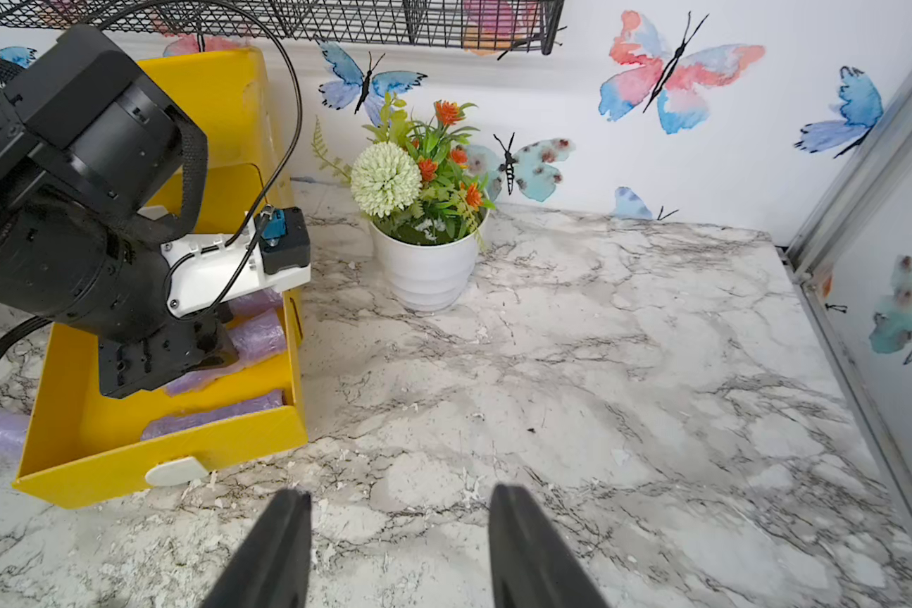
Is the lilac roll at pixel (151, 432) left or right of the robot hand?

Left, I think.

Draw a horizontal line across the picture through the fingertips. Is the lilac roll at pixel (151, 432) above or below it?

In the picture, the lilac roll at pixel (151, 432) is above the fingertips.

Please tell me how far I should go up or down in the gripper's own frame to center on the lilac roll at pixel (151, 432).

You'd move 0.178 m down.

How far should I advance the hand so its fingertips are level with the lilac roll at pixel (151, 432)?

Estimated 0.189 m.

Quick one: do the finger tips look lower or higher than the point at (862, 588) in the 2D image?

The finger tips are higher in the 2D image.

